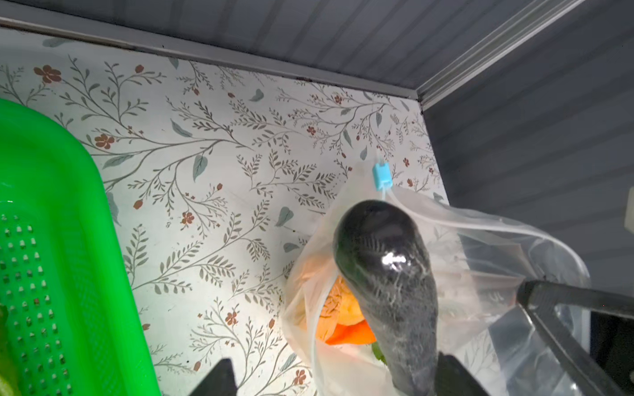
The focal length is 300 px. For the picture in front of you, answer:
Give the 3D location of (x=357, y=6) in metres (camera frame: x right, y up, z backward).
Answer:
(0.060, 0.258, -0.433)

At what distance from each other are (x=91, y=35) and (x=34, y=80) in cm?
7.8

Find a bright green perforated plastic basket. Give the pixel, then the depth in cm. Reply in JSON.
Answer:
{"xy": [46, 153], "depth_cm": 22.8}

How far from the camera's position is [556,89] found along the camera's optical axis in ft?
1.647

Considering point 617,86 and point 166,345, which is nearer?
point 166,345

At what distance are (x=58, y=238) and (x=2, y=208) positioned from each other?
4.4cm

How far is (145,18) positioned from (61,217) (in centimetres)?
24.9

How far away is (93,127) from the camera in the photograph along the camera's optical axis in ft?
1.047

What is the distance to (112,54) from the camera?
13.72 inches

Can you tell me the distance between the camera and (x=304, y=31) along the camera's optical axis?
458 millimetres

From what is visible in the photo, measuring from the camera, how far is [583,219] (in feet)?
1.575

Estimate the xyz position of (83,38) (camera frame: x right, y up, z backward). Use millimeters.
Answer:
(-251, 162, -344)

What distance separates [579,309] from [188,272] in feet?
1.072

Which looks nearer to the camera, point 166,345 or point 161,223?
point 166,345

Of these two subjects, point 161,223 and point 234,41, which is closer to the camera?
point 161,223

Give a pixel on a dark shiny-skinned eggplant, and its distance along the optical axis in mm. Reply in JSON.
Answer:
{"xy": [385, 286], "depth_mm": 124}

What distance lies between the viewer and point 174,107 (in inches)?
14.51

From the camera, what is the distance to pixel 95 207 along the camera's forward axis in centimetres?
22.0

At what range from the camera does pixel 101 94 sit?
0.332 m
